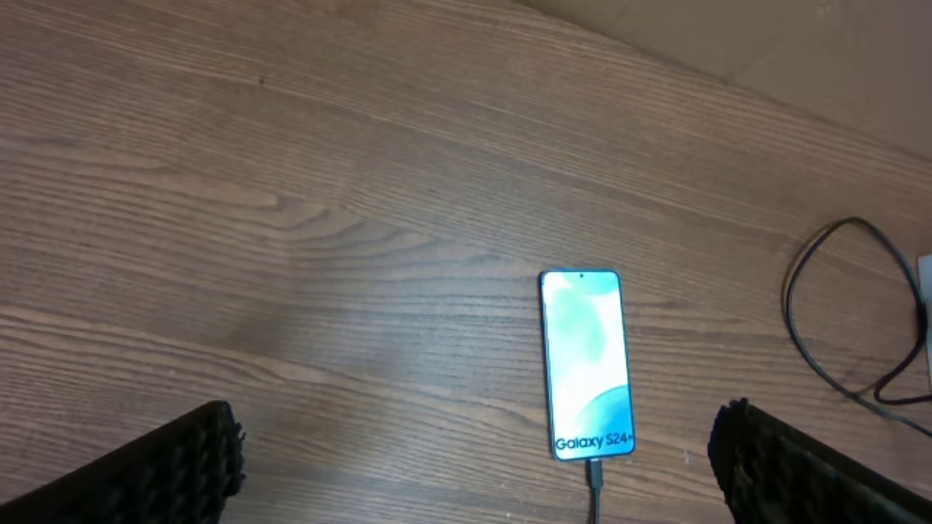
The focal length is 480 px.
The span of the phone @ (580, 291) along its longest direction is 158 mm.
